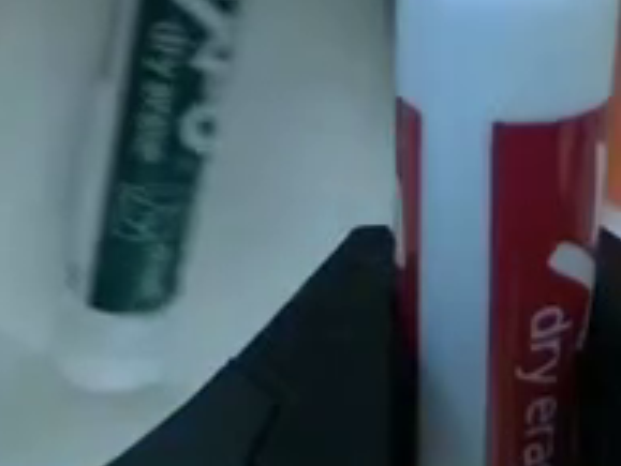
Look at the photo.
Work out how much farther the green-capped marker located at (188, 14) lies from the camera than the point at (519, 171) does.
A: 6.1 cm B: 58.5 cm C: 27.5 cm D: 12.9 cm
A: 6.1 cm
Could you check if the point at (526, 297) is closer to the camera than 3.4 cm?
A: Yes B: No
B: No
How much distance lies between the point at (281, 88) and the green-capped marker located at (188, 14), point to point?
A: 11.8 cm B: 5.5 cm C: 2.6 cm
C: 2.6 cm
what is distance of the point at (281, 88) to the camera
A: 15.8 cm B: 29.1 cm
A: 15.8 cm
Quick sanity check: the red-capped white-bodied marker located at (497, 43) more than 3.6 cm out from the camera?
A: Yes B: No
A: Yes
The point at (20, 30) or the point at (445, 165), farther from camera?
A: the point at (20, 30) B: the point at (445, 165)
A: the point at (20, 30)
